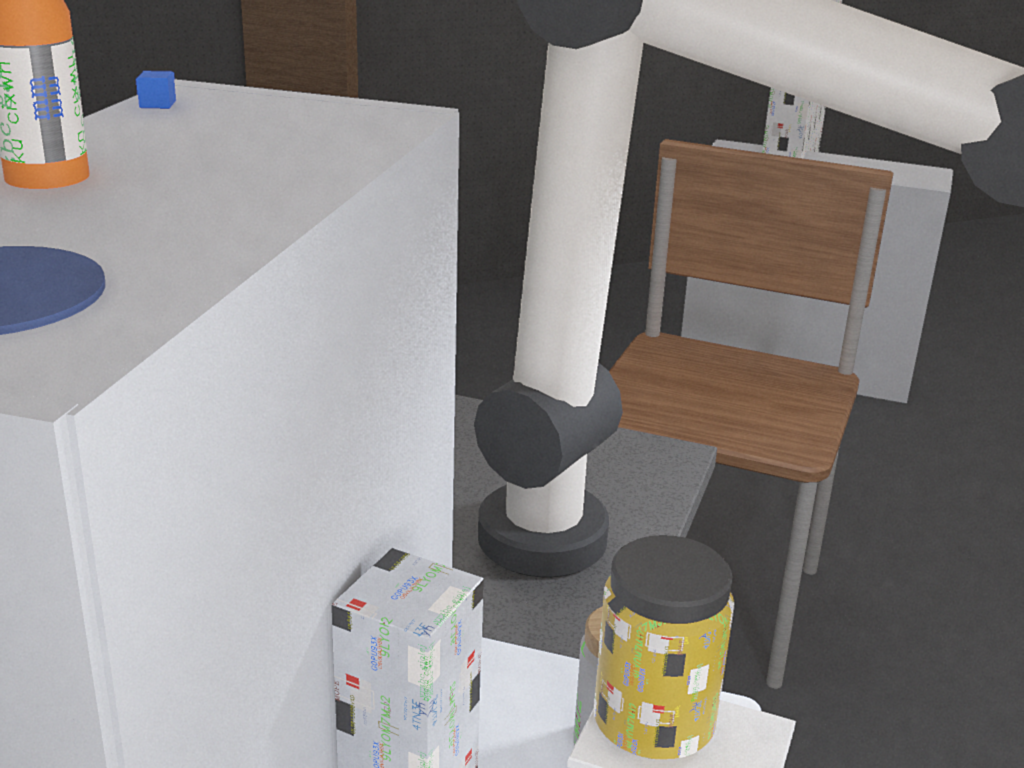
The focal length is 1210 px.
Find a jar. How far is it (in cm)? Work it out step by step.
Pixel: (663, 646)
Opposite edges: (649, 757), (676, 536)
Apparent size = √((676 - 649)² + (757 - 536)²) = 223 px
Real size ≈ 12.7 cm
Distance from the camera = focal length · real size / apparent size = 1210 · 12.7 / 223 = 68.9 cm
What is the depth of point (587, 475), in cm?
129.9
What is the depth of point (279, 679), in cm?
70.0
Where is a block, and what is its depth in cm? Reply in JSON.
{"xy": [156, 90], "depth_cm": 84.9}
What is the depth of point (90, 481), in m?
0.474
